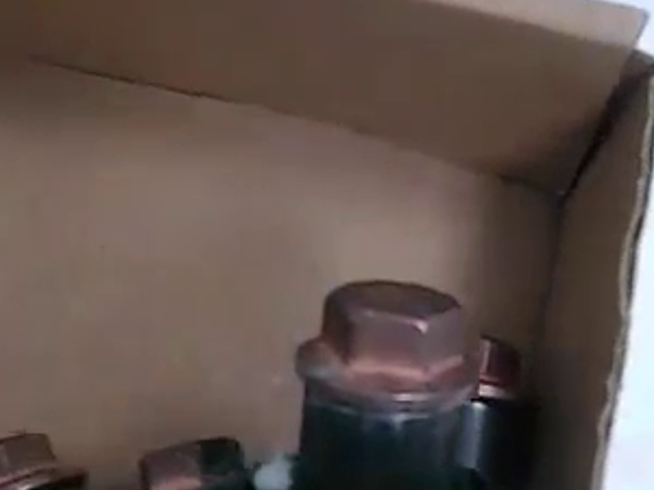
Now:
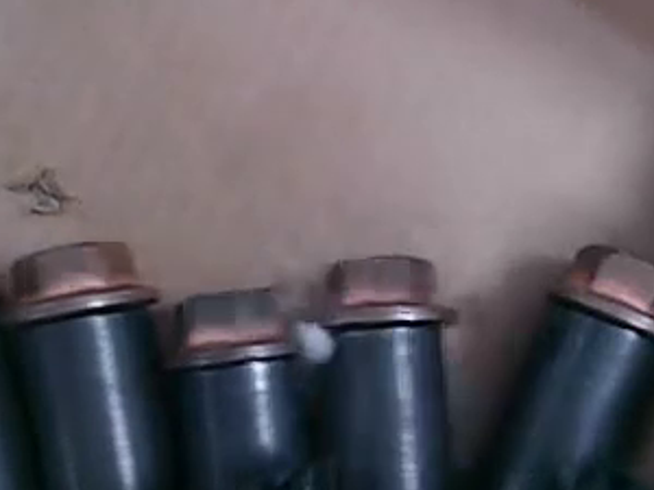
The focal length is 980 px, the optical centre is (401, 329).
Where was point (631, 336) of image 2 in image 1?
moved
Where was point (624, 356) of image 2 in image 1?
moved
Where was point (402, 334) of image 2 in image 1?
moved
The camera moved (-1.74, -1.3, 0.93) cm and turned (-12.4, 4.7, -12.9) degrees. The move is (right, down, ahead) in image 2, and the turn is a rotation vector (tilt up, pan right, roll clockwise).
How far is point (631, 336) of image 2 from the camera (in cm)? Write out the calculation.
In image 1: it moved, so can't triangulate
Depth by eye ≈ 13.5 cm
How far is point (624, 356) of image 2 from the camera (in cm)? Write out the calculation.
In image 1: it moved, so can't triangulate
Depth by eye ≈ 13.5 cm
